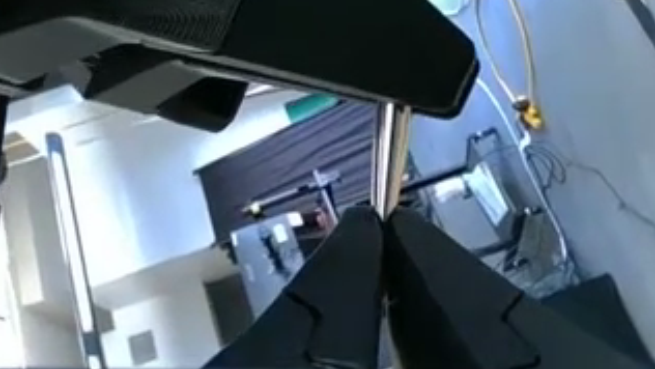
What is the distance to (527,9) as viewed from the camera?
8.777ft

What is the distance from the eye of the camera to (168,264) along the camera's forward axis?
4.16 m

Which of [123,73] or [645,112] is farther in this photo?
[645,112]

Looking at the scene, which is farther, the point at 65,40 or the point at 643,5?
the point at 643,5

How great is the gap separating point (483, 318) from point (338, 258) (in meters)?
0.02

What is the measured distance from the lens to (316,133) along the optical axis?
12.143ft

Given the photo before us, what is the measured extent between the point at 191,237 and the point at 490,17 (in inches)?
87.42

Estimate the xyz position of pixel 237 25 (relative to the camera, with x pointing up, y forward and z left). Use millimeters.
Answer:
(24, 99, 14)

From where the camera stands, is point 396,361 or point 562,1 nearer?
point 396,361

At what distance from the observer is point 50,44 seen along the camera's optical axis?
105mm

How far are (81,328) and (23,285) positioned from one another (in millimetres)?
516

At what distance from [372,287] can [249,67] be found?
0.138 feet

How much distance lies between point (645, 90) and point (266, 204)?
190.7 cm

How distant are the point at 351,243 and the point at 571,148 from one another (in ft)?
9.32

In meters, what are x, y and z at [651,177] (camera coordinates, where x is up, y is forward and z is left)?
(0.028, 2.260, -1.083)

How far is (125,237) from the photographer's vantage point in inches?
163.93

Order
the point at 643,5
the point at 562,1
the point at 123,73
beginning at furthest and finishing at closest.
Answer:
the point at 562,1 > the point at 643,5 > the point at 123,73

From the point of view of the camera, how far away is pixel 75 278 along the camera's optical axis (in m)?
3.96

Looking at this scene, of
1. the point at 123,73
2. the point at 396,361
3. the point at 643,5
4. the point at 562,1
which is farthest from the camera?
the point at 562,1

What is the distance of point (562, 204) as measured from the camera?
3.01 metres

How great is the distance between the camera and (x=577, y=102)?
2558 millimetres

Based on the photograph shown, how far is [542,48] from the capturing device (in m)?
2.67

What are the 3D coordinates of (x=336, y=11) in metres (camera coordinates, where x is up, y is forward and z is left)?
(0.026, 0.099, -0.001)
